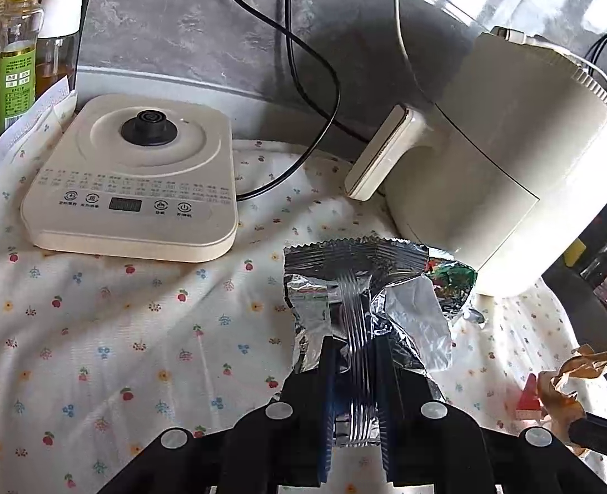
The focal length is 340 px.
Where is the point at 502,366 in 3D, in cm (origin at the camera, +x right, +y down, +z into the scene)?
(18.9, 11.6, 27.5)

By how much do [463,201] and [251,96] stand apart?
275mm

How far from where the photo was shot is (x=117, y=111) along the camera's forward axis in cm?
30.0

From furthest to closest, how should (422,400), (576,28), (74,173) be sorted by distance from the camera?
(576,28), (74,173), (422,400)

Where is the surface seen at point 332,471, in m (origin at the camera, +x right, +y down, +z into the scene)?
(0.013, 0.130, 0.168)

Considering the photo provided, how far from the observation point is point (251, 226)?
0.959 feet

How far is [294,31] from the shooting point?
34.1 centimetres

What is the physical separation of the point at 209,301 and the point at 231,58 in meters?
0.29

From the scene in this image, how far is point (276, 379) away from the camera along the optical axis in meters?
0.20

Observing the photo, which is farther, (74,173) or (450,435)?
(74,173)

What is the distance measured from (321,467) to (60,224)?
21.9 centimetres

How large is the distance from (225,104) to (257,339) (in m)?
0.29

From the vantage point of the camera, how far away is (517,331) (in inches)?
12.90

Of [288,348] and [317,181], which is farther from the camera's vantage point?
[317,181]

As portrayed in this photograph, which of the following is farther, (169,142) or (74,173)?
(169,142)

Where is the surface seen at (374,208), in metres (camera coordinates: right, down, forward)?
(0.080, -0.043, 0.377)

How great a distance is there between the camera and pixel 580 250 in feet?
1.79

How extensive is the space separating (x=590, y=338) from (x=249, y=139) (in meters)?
0.77

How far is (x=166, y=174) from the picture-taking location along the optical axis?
0.26 m

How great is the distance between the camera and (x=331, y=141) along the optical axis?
0.43 metres

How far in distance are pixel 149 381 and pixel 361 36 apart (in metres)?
0.41

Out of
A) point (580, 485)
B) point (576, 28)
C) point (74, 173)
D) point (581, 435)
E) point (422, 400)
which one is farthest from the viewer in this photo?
point (576, 28)

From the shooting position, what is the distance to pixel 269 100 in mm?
399
